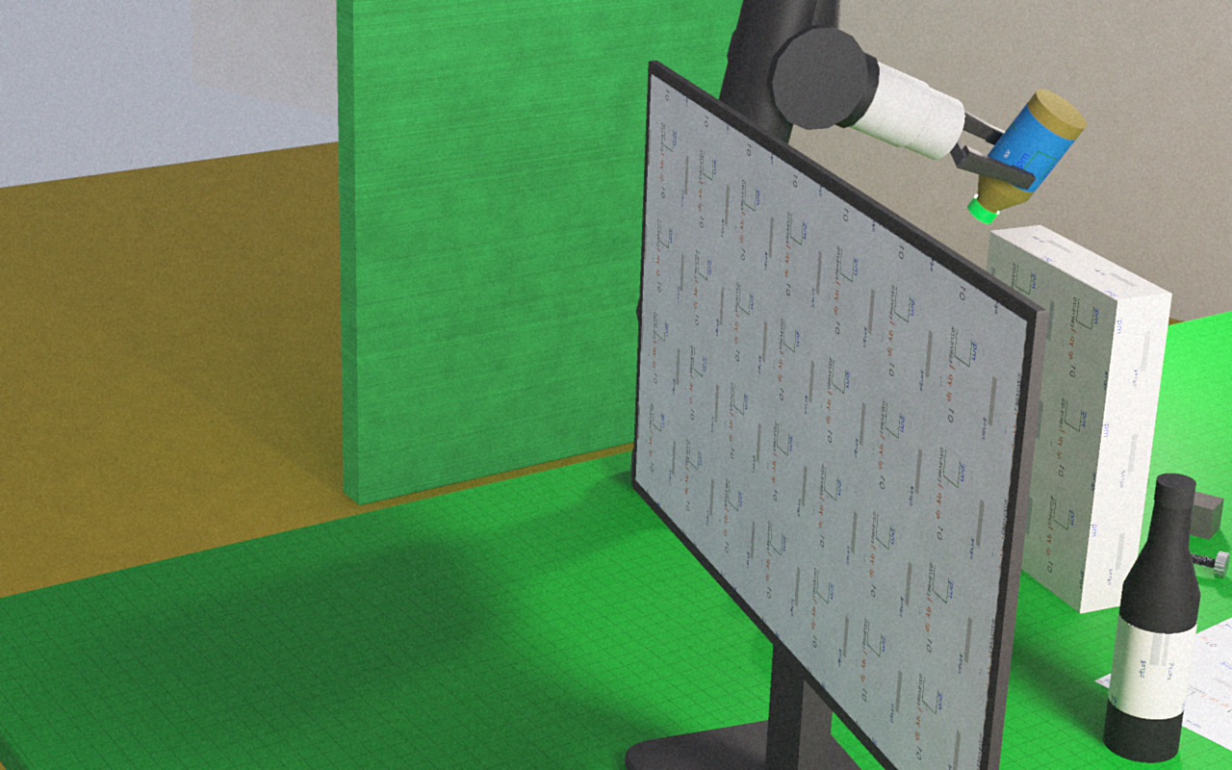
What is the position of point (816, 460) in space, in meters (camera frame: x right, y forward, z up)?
(0.138, 1.551, -0.052)

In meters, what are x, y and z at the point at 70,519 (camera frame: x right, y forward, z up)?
(-1.021, 4.231, -0.251)

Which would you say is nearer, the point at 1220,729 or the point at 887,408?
the point at 887,408

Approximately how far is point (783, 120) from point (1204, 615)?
59.0 cm

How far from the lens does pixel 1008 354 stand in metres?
1.291

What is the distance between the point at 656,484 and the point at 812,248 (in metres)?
0.384

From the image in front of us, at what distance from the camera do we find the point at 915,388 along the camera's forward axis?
1.402m

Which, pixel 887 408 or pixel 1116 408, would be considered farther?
pixel 1116 408

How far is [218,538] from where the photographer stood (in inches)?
164.39

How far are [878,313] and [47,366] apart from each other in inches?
148.55

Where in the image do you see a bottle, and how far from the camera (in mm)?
[1028, 151], 2214 mm

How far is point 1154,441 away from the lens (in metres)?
2.392

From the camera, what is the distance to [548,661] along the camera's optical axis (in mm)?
1906

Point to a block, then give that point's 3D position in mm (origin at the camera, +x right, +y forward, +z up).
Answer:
[1206,515], at (566, 2164, -125)

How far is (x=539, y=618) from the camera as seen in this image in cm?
197.8

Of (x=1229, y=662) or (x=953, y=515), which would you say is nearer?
(x=953, y=515)

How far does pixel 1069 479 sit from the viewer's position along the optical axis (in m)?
2.006

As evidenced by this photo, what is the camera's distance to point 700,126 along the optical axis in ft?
5.527

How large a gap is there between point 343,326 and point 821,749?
8.800 ft
